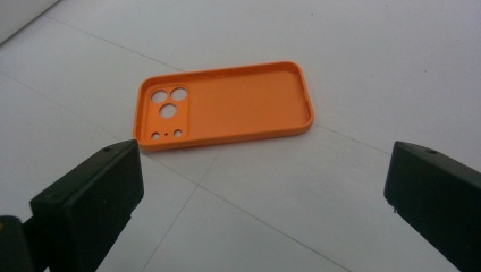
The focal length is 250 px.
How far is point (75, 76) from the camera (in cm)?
27.1
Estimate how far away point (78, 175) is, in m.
0.067
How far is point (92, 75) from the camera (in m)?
0.269
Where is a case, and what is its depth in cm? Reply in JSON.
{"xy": [227, 104], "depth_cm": 22.9}
